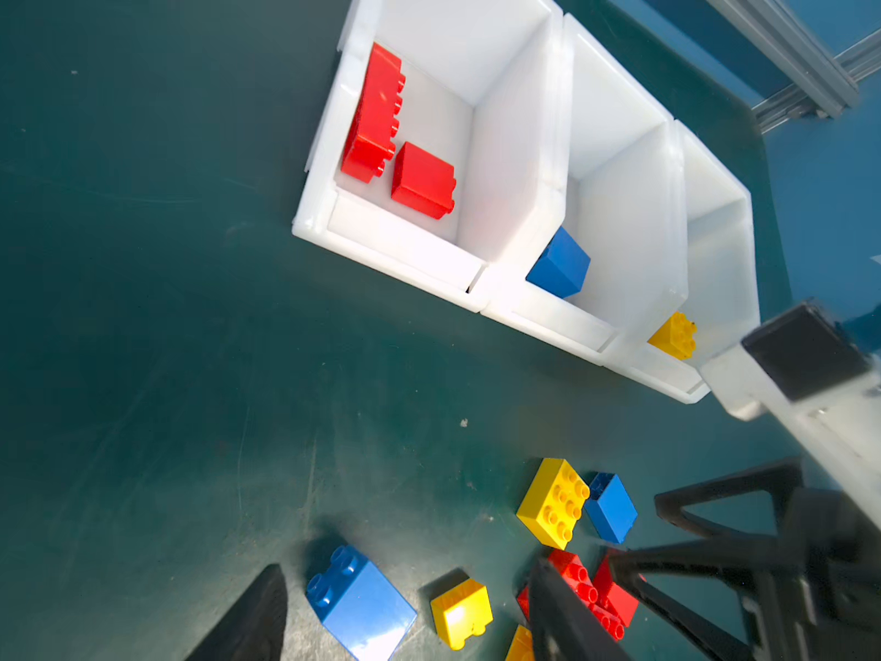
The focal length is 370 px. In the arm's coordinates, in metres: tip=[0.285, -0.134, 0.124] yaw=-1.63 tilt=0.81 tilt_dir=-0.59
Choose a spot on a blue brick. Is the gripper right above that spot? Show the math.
Blue brick: pixel (364, 611)
Where the gripper would land: (308, 488)
Offset right in the picture ≈ 0.021 m
Offset up in the picture ≈ -0.048 m
Picture right, in the arm's axes = (cos(yaw), sin(yaw)) = (cos(-1.63), sin(-1.63)) = (-0.059, -0.998)
Picture up, in the arm's axes = (-sin(yaw), cos(yaw)) = (0.998, -0.059)
Move = offset right · picture right + offset up · picture up = 0.021 · (-0.059, -0.998) + (-0.048) · (0.998, -0.059) = (-0.049, -0.018) m
New position = tip + move = (0.285, -0.134) + (-0.049, -0.018) = (0.236, -0.152) m
Length of the move = √((-0.049)² + (-0.018)²) = 0.052 m
Lined up (within 0.02 m)? 0.052 ≥ 0.02, so no
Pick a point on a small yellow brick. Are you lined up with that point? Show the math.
Small yellow brick: pixel (672, 338)
Where the gripper would land: (308, 488)
Offset right in the picture ≈ 0.282 m
Offset up in the picture ≈ 0.094 m
Picture right, in the arm's axes = (cos(yaw), sin(yaw)) = (cos(-1.63), sin(-1.63)) = (-0.059, -0.998)
Picture up, in the arm's axes = (-sin(yaw), cos(yaw)) = (0.998, -0.059)
Move = offset right · picture right + offset up · picture up = 0.282 · (-0.059, -0.998) + 0.094 · (0.998, -0.059) = (0.077, -0.287) m
New position = tip + move = (0.285, -0.134) + (0.077, -0.287) = (0.362, -0.421) m
Length of the move = √(0.077² + (-0.287)²) = 0.297 m
Lined up (within 0.02 m)? 0.297 ≥ 0.02, so no
